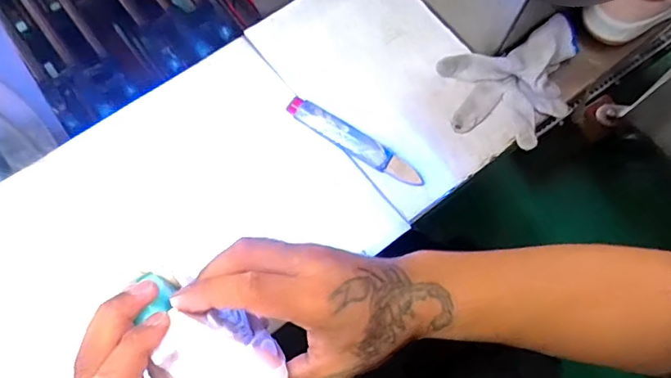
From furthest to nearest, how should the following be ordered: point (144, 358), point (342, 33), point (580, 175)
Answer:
point (580, 175), point (342, 33), point (144, 358)

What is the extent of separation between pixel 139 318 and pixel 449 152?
0.367 meters

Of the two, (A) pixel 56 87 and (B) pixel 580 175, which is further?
(B) pixel 580 175

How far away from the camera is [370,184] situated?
1.735 ft

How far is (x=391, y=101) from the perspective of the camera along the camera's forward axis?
56.2cm

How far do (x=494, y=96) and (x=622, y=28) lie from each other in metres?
0.161

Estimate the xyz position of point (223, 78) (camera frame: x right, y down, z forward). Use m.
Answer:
(-0.127, -0.125, 0.567)

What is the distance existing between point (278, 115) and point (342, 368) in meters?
0.308

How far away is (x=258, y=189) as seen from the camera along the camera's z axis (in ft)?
1.764

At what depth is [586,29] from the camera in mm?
589

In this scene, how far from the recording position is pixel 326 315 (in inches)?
11.52

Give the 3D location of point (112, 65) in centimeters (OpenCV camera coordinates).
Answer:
(-27.5, -15.2, 61.6)

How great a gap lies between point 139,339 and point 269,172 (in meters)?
0.294

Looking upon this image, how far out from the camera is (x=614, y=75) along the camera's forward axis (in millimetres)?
1316

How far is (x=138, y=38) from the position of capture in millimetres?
628

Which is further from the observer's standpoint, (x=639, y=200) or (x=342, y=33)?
(x=639, y=200)

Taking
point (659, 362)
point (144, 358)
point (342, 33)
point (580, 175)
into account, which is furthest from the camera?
point (580, 175)

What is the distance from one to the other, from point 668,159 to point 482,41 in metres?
0.964

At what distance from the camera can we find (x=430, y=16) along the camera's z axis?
595 mm

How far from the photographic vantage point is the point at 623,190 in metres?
1.414

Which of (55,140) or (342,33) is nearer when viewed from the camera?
(55,140)

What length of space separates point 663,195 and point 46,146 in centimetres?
143.5

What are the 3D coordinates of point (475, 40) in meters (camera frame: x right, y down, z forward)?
(0.159, -0.169, 0.568)
